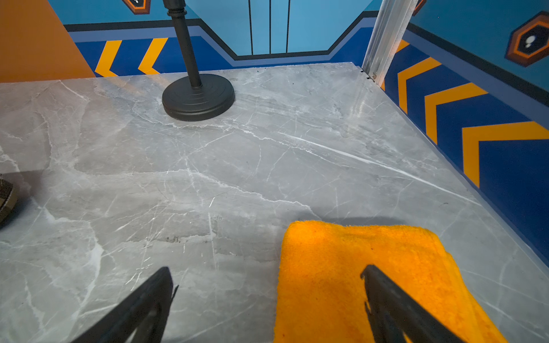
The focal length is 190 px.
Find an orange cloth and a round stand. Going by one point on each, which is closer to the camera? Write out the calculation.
Orange cloth: pixel (328, 253), depth ≈ 13.8 cm
Round stand: pixel (191, 104), depth ≈ 28.6 cm
Compare the depths: 13.8 < 28.6
Answer: orange cloth
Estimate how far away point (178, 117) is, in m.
0.29
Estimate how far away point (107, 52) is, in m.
0.37
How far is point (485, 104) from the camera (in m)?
0.25
